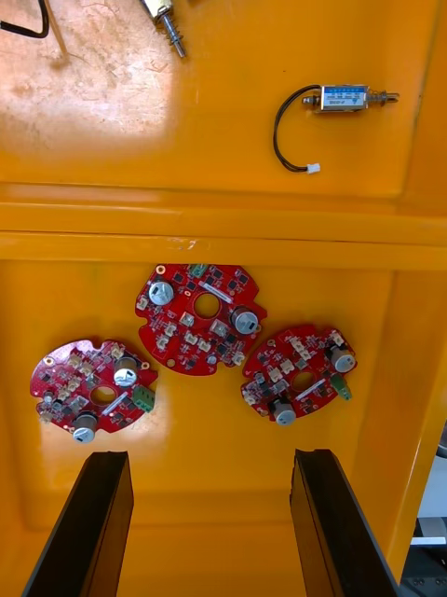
Prompt: Test: the round red circuit board at 272,371 width greater than 20 cm? Yes or no?
Response: no

